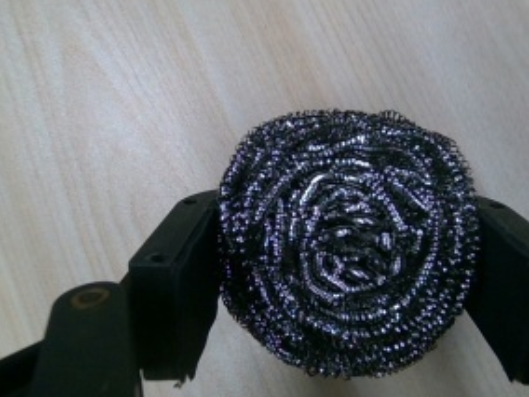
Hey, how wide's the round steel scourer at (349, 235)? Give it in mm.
The width across the round steel scourer at (349, 235) works out to 47 millimetres.

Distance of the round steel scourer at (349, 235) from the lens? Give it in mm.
The round steel scourer at (349, 235) appears at a camera distance of 69 millimetres.

